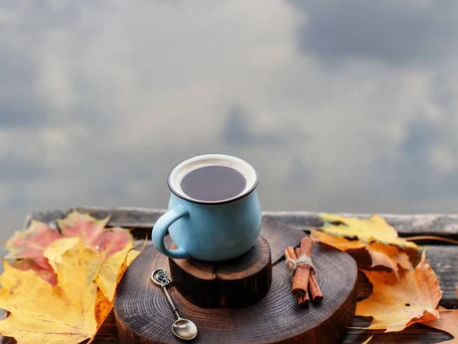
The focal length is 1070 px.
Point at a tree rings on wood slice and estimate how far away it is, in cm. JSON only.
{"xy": [242, 328], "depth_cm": 109.2}
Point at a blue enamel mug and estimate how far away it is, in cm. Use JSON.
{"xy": [211, 209], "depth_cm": 106.7}
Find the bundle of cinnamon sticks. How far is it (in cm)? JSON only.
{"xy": [303, 273], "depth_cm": 114.6}
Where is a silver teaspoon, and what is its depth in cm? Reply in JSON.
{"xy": [180, 322], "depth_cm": 109.2}
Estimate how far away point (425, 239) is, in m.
1.364
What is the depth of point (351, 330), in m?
1.174
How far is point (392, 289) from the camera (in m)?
1.210
